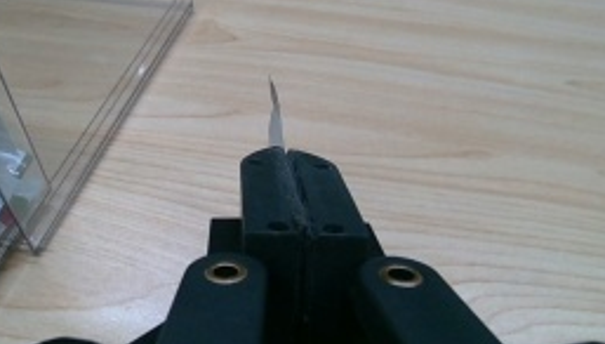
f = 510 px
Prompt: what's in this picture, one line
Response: A black gripper with a thin pointed metal piece at its jaws, over a light wood-grain surface with a clear plastic item at the left.

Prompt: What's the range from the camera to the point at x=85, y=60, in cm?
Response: 20cm

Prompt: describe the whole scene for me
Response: A black gripper reaches in from the bottom of the frame with its jaws closed, and a thin, pointed metallic piece sticks out past the tips. The surface below is light wood grain. At the left edge there's a clear plastic item with straight edges, only partly in view.

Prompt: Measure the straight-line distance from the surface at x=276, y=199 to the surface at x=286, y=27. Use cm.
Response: 23cm

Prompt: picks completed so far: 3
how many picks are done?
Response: 3 picks

